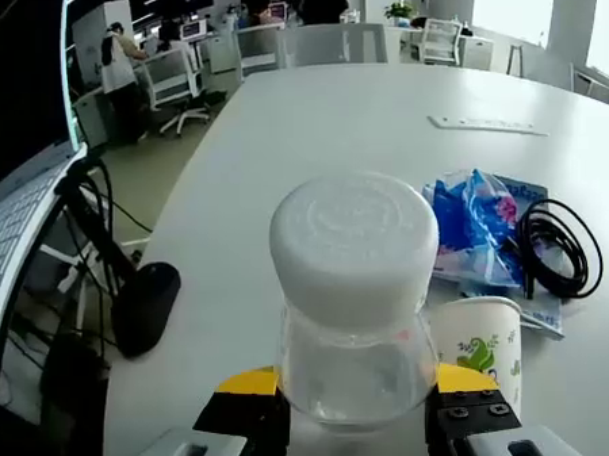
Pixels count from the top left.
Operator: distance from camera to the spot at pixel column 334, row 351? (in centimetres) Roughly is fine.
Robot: About 7cm.
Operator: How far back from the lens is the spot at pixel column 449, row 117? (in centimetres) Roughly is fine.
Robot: About 49cm.
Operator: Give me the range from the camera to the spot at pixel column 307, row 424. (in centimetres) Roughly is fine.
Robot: About 16cm.
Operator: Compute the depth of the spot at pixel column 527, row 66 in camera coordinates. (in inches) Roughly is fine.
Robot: About 39in.
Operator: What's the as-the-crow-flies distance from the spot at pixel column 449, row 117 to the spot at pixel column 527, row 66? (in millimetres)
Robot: About 1174mm.
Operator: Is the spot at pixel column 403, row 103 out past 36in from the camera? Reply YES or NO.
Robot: NO.
